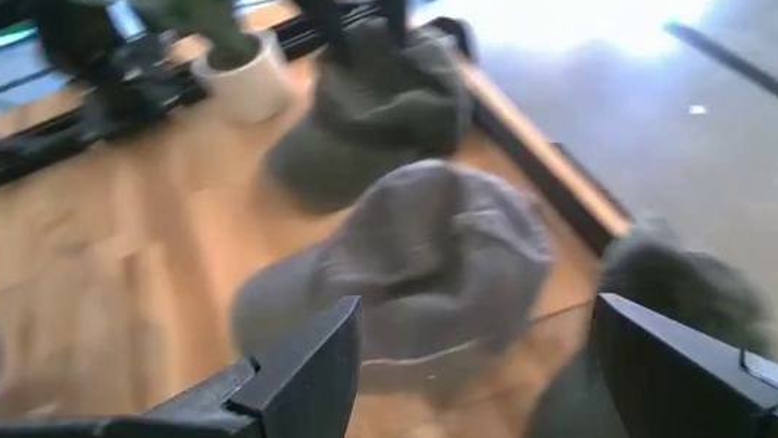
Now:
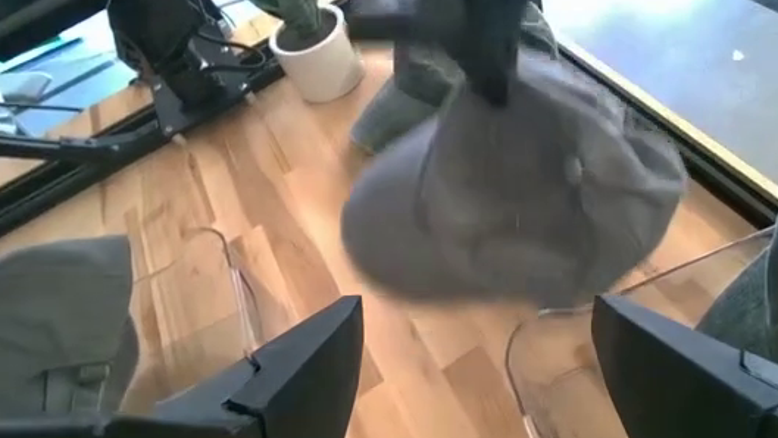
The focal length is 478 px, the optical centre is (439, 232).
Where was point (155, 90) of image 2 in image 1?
[85, 94]
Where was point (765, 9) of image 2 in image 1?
[725, 69]
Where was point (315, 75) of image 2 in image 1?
[240, 97]
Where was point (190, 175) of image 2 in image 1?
[101, 184]
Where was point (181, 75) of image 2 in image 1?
[105, 85]
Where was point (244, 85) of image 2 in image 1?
[169, 101]
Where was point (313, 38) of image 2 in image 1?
[237, 62]
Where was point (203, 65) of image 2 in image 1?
[125, 78]
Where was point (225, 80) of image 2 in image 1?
[150, 93]
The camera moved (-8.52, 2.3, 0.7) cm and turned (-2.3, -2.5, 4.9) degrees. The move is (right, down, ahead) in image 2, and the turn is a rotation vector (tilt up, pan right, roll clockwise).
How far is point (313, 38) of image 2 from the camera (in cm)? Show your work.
Same point in image 1: (237, 62)
Lens distortion: small
Corrected for the turn = (237, 62) rotated by (2.3, 2.5, -4.9) degrees = (244, 60)
Shift in x = 244 − 313 = -69 px
Pixels from centre = 244 − 439 = -195 px
Depth = (focal length × move right − pixels from centre × move ahead) / shift = (478 × (-8.52) − (-195) × 0.7) / (-69) = (-4072.56 − (-136.5)) / (-69) = -3936.06 / (-69) = 57.0 cm
